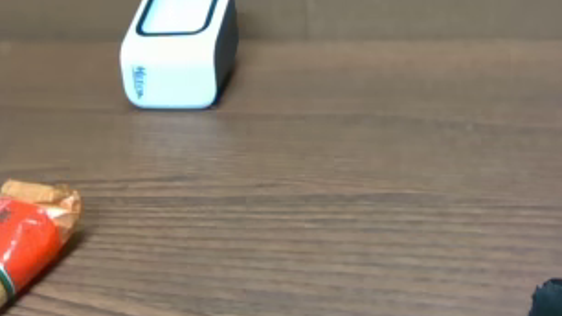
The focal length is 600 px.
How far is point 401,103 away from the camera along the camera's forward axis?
50.9 cm

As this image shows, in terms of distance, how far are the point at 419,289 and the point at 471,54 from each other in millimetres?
310

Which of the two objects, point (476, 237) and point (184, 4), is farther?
point (184, 4)

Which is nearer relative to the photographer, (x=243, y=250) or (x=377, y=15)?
(x=243, y=250)

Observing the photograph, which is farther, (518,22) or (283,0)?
(283,0)

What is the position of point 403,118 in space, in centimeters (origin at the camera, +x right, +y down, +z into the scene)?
(9.8, -3.3, 48.8)

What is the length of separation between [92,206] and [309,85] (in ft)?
0.751

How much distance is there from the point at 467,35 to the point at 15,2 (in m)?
0.550

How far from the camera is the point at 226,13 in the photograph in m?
0.541

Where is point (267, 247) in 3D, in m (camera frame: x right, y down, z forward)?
(-0.009, 0.054, 0.375)

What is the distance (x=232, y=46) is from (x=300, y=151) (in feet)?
0.559

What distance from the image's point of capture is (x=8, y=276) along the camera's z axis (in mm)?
339

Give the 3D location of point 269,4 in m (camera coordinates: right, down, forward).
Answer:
(-0.013, -0.168, 0.639)

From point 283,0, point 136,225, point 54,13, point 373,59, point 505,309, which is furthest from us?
point 54,13

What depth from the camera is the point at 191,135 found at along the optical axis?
498mm

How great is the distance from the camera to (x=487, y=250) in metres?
0.356

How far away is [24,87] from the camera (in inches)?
24.28

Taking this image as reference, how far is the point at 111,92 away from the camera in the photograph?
58.5cm

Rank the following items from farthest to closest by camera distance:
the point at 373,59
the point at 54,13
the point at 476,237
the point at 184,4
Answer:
1. the point at 54,13
2. the point at 373,59
3. the point at 184,4
4. the point at 476,237

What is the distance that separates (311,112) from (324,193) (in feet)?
0.373

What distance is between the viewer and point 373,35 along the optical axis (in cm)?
62.9

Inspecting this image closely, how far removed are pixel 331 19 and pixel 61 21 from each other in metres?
0.348

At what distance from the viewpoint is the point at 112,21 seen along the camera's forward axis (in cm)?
70.6
